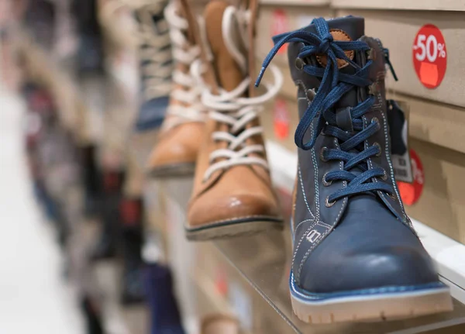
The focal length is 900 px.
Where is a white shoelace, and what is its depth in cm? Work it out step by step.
Pixel: (237, 105)
Opposite edges: (235, 164), (240, 11)
Size in the image = sqrt((240 - 235)^2 + (164 - 11)^2) = 153 px
Actual size ≈ 14.5 cm
Distance from the camera = focal length * actual size / size in the image = 900 * 14.5 / 153 = 85.3 cm
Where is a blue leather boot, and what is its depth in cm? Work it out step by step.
Pixel: (350, 186)
Opposite edges: (322, 18), (371, 318)
Size in the image = sqrt((371 - 322)^2 + (318 - 18)^2) = 304 px
Actual size ≈ 22.2 cm
Distance from the camera = focal length * actual size / size in the image = 900 * 22.2 / 304 = 65.7 cm
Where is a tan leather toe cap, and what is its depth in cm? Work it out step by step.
Pixel: (234, 201)
Opposite edges: (188, 210), (273, 194)
Size in the image = sqrt((273 - 188)^2 + (210 - 194)^2) = 86 px
Actual size ≈ 7.7 cm
Distance from the camera = focal length * actual size / size in the image = 900 * 7.7 / 86 = 80.6 cm
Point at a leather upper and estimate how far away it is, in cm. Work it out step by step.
Pixel: (356, 219)
Opposite edges: (332, 22), (360, 287)
Size in the image = sqrt((360 - 332)^2 + (287 - 22)^2) = 266 px
Actual size ≈ 19.0 cm
Distance from the camera = focal length * actual size / size in the image = 900 * 19.0 / 266 = 64.3 cm
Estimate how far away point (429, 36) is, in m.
0.731
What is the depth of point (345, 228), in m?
0.639
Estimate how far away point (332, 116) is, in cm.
67.6
